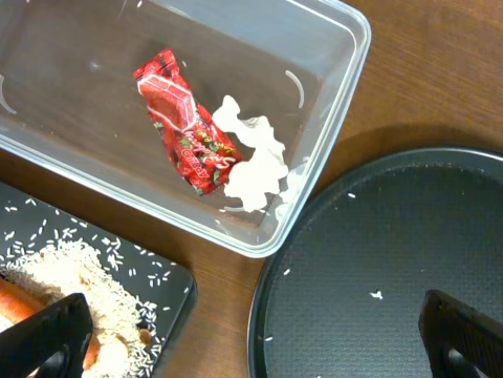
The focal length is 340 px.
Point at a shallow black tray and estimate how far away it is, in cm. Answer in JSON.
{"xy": [459, 224], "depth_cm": 32.7}
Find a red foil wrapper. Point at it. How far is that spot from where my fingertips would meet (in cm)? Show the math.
Where the fingertips would meet: at (255, 310), depth ≈ 9.5 cm
Red foil wrapper: at (202, 152), depth ≈ 31.4 cm
Forward = object depth - fingertip depth = 31.4 - 9.5 = 21.9 cm
Right of the fingertips ≈ -5.1 cm
Down from the fingertips ≈ -6.8 cm
Total distance = √(forward² + right² + down²) = √(21.9² + (-5.1)² + (-6.8)²) = 23.5 cm
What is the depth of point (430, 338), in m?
0.091
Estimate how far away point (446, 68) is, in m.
0.338
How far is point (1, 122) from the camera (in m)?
0.310
